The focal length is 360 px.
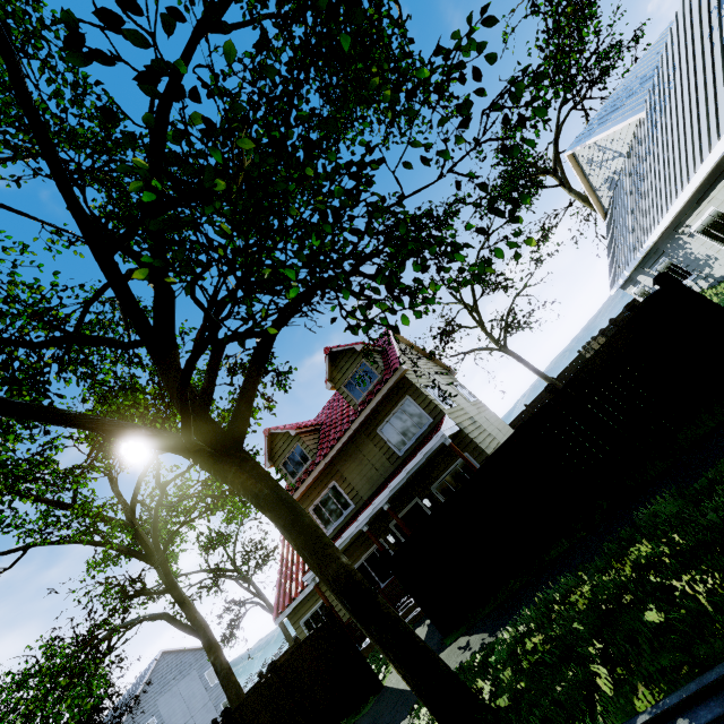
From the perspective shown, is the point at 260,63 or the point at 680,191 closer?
the point at 260,63

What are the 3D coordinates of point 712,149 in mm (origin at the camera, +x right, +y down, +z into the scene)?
(8040, -4871, 8312)

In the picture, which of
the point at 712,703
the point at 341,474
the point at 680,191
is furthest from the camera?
the point at 341,474

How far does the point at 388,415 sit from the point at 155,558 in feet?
45.0

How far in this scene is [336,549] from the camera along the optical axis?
5.95 meters

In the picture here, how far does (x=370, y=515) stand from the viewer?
41.2 ft

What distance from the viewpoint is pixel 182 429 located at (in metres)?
5.69

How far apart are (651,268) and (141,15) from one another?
20782 millimetres

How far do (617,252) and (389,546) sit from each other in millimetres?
18922

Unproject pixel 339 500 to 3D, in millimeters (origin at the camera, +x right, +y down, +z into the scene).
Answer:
(-942, 5916, 15453)

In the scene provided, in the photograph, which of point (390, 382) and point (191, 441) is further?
point (390, 382)

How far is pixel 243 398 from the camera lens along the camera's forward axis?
7.12 m

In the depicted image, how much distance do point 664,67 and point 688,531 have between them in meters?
14.0

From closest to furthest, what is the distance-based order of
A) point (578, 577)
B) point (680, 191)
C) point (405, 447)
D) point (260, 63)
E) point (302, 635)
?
1. point (578, 577)
2. point (260, 63)
3. point (680, 191)
4. point (405, 447)
5. point (302, 635)

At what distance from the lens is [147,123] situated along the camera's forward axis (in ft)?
9.32

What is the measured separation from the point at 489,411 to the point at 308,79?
1685cm

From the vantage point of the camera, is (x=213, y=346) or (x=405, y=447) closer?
(x=213, y=346)

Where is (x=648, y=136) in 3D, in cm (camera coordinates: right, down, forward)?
(1026, -808, 1295)

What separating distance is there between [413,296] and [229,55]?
284cm

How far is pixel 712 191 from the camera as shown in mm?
10125

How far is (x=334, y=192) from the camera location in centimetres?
363

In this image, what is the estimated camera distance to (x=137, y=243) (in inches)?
503

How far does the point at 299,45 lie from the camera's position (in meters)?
7.77
